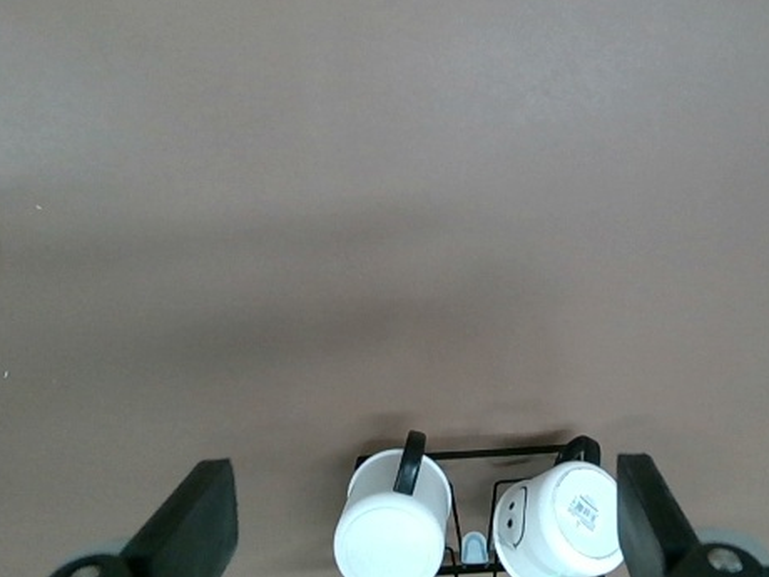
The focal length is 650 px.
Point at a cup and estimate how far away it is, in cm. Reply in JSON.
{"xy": [393, 520], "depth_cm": 49.5}
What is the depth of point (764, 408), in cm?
64.3
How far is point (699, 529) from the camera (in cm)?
66.3
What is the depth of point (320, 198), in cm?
60.2
